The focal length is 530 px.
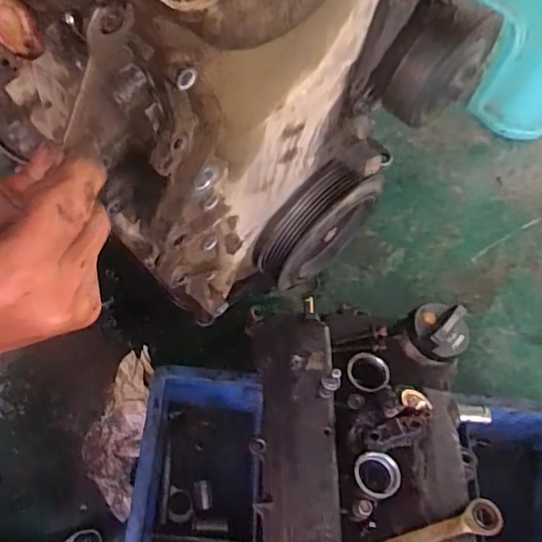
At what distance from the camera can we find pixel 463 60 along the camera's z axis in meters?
0.417

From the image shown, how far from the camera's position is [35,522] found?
51.3 centimetres

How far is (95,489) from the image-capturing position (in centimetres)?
54.2

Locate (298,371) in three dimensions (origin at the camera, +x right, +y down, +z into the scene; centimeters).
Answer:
(1.9, 8.8, 46.8)

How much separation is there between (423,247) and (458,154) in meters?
0.176

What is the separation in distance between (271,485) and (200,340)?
0.758ft

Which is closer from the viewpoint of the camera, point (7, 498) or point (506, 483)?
point (7, 498)

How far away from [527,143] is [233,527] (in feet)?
2.322

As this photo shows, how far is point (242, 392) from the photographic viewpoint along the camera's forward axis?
21.90 inches

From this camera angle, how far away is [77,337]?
63.1cm

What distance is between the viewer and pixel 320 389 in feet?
1.503

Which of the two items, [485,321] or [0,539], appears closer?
[0,539]

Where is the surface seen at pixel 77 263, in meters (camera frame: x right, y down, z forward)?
(-0.084, -0.003, 0.217)

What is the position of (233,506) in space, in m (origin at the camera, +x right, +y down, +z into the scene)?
(-0.042, 0.237, 0.526)

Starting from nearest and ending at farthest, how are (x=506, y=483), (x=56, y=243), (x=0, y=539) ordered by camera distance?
(x=56, y=243) < (x=0, y=539) < (x=506, y=483)

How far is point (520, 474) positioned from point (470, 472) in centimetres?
16.0

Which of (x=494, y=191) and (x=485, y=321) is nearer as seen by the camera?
(x=485, y=321)

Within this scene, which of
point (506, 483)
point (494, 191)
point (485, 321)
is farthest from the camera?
point (494, 191)

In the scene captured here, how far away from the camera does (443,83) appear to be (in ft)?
1.389

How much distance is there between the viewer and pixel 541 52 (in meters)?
0.803

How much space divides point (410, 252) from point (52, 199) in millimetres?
635

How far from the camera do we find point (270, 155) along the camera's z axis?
0.383 meters

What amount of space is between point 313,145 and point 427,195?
1.429ft
